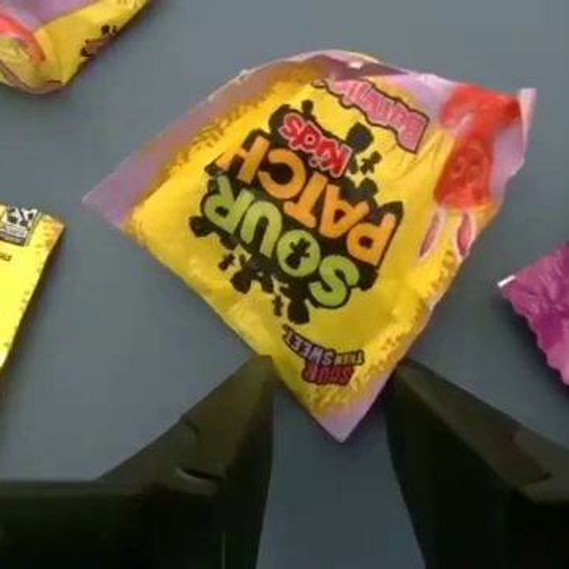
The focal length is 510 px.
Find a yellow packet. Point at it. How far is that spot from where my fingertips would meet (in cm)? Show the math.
Where the fingertips would meet: at (337, 375), depth ~ 10.9 cm
Yellow packet: at (324, 174), depth ~ 9.4 cm
Forward = object depth - fingertip depth = 9.4 - 10.9 = -1.5 cm
Right of the fingertips ~ -0.4 cm
Down from the fingertips ~ -3.9 cm
Straight-line distance = sqrt(forward**2 + right**2 + down**2) = sqrt((-1.5)**2 + (-0.4)**2 + (-3.9)**2) = 4.2 cm
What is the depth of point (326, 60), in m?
0.096
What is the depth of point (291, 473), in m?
0.107
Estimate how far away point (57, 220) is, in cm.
13.2
